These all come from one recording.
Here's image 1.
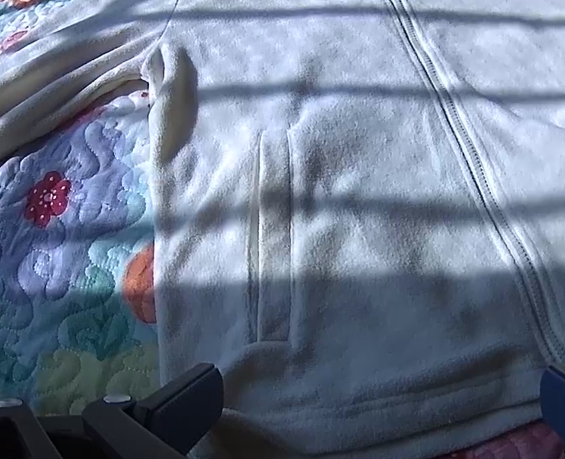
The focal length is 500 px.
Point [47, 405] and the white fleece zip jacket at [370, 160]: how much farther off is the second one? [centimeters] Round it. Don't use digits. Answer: Seven centimetres
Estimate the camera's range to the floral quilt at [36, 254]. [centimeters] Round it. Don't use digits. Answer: Thirty-six centimetres
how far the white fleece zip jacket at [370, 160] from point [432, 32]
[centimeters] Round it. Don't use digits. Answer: Eighteen centimetres
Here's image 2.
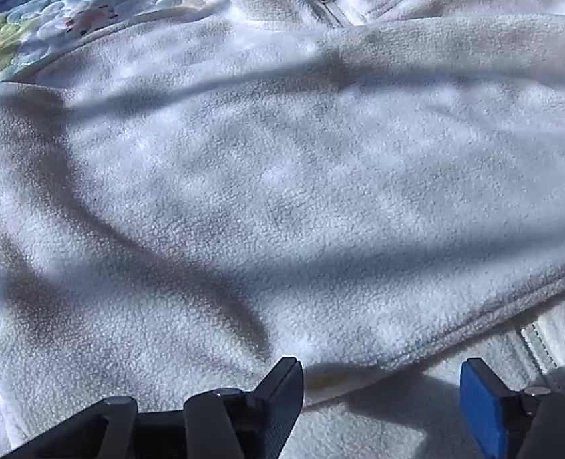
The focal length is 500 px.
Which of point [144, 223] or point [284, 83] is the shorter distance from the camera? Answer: Point [144, 223]
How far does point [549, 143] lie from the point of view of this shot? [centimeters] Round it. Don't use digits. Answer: Twenty-five centimetres
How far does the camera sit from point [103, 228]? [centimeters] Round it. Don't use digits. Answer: Twenty centimetres
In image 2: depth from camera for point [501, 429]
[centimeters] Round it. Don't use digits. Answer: Nine centimetres
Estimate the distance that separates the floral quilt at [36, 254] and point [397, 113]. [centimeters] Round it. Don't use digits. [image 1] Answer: Thirty-one centimetres
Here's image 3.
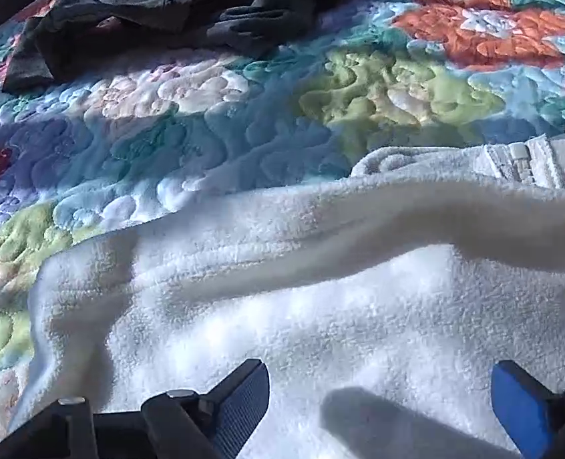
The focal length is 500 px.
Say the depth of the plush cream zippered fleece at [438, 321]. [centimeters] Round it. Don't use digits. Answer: Seventeen centimetres
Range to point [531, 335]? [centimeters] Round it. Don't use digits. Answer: Sixteen centimetres
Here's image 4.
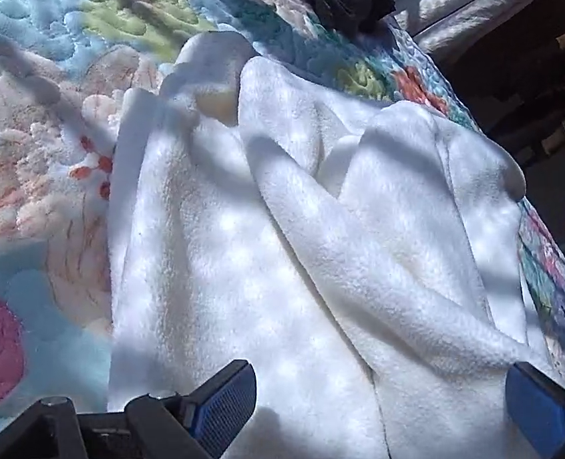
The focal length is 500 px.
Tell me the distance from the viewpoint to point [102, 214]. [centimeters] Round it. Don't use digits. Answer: Twenty-two centimetres
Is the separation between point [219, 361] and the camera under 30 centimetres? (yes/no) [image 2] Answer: Yes
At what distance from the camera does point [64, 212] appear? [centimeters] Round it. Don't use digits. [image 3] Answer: Thirty centimetres
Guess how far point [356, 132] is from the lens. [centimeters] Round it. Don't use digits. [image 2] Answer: Twenty-five centimetres
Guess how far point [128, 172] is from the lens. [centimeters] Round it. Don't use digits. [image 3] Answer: Thirty-two centimetres
